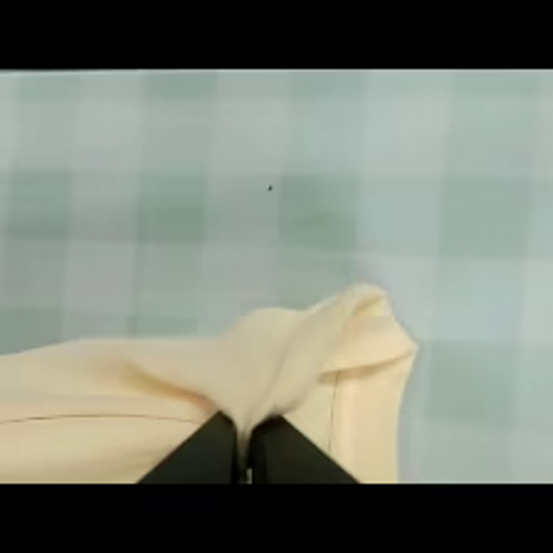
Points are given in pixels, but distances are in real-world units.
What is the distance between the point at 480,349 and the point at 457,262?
0.04 metres

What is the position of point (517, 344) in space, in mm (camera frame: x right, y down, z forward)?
(127, 17, 261)

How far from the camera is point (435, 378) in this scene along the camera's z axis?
0.27m

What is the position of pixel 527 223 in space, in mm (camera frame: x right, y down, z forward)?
(132, -39, 262)

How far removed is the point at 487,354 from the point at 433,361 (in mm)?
24

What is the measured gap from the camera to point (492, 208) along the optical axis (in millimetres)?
265

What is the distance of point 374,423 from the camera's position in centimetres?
25.3

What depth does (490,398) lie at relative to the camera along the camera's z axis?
262 mm

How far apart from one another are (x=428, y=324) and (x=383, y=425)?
54mm

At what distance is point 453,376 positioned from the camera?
0.872ft

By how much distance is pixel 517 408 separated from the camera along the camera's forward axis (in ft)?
0.85

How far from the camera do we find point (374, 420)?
25.3 centimetres

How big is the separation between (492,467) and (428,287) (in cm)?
8.8

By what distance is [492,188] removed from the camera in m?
0.27

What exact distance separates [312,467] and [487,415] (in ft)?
0.52

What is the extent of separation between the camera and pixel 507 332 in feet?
0.86

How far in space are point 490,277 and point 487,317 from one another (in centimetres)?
1.8

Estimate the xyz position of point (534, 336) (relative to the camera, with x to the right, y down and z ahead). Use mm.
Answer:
(134, 14, 259)
